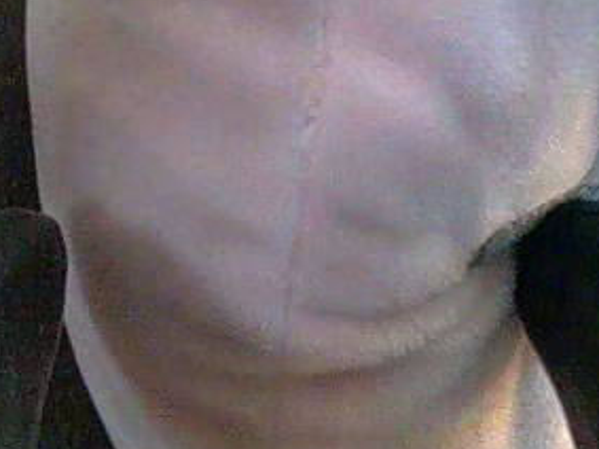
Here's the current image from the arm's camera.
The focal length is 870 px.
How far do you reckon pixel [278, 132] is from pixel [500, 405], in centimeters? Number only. 4.8
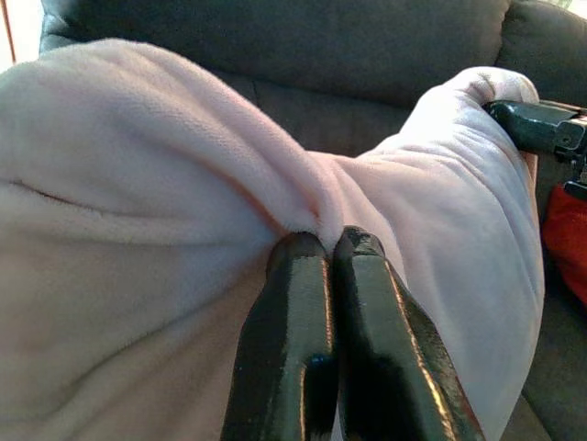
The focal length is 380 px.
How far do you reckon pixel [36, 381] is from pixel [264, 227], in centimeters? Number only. 6.4
